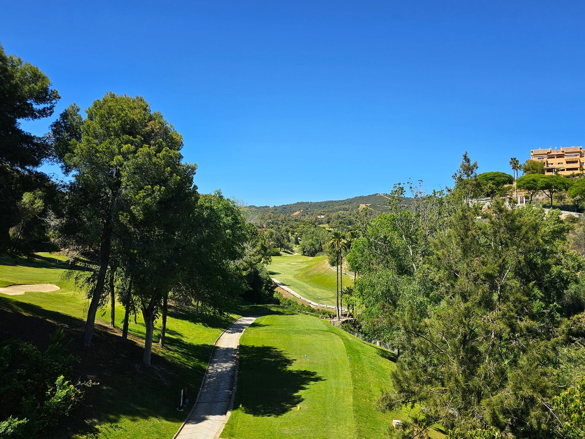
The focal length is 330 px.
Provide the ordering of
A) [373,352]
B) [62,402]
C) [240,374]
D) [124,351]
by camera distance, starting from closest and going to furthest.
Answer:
[62,402] < [124,351] < [240,374] < [373,352]

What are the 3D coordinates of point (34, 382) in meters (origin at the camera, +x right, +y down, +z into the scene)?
(-9.30, 5.88, 12.05)

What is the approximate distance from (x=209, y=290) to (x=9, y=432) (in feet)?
45.4

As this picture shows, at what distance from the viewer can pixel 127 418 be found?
13.6m

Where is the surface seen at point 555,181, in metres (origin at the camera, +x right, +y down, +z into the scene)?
(62.70, -9.02, 79.75)

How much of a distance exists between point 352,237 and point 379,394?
107 ft

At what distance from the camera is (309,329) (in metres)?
35.2

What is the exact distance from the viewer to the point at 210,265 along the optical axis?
2409 centimetres

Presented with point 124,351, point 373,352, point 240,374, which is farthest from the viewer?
point 373,352

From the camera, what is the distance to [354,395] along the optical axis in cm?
1983

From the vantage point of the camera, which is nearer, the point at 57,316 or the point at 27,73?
the point at 27,73

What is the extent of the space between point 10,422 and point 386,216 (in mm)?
35467

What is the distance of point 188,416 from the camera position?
53.1ft

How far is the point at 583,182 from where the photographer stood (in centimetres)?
7488

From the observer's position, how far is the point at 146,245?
16438 millimetres

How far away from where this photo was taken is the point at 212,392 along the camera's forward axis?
19500mm

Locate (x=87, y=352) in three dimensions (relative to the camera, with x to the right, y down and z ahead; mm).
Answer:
(-10072, 6527, 16406)

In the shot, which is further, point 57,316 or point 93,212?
point 57,316

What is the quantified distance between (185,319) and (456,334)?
27617mm

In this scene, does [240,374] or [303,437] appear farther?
[240,374]

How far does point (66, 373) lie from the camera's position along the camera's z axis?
13.2 metres

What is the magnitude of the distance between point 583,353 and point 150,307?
20805 millimetres

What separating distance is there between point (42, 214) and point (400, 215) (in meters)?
29.4
